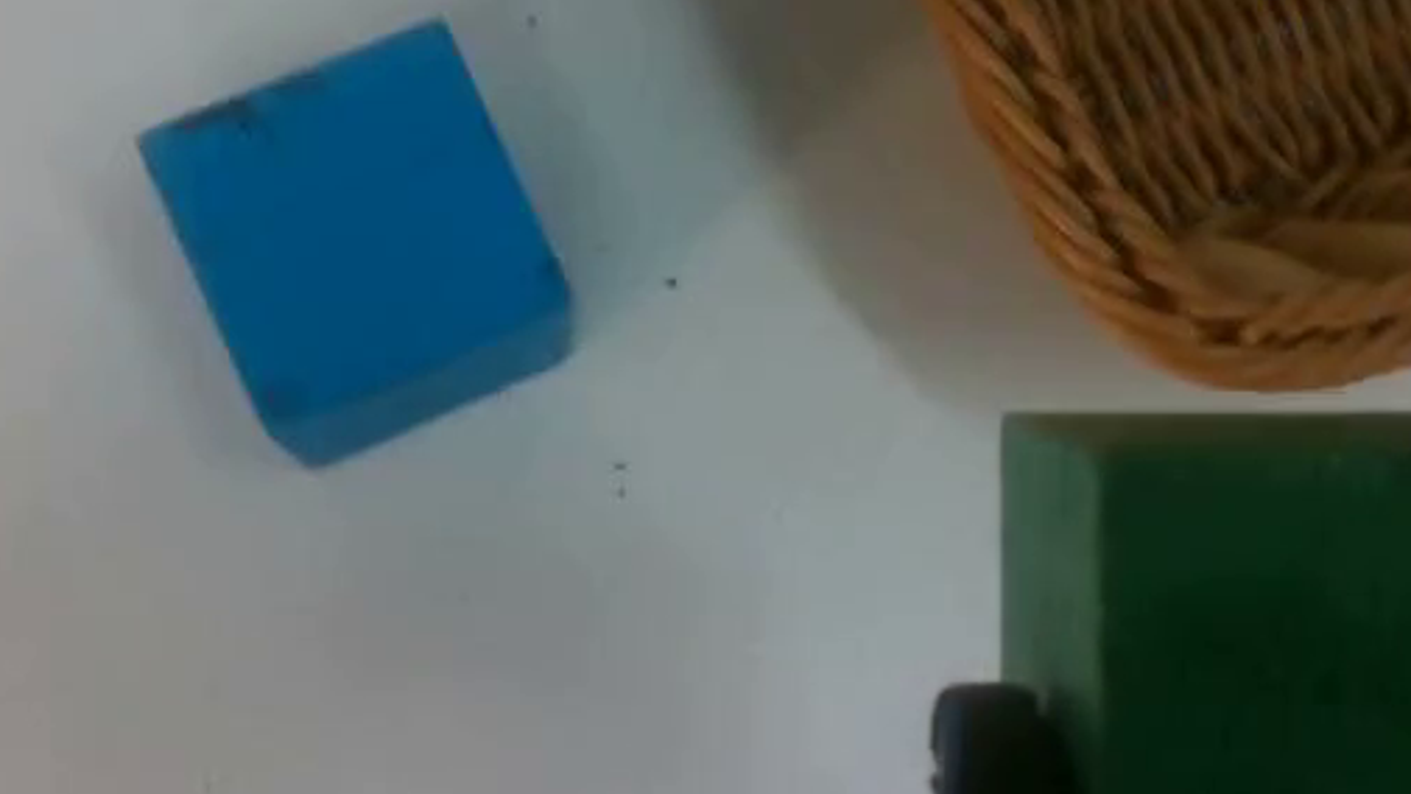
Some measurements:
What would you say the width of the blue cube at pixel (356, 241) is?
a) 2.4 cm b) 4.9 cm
b)
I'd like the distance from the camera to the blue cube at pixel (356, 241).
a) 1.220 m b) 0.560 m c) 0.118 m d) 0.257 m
d)
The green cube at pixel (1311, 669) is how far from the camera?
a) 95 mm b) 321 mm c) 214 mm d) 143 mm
a)
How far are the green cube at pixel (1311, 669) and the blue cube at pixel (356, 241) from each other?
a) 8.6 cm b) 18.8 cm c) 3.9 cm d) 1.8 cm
b)
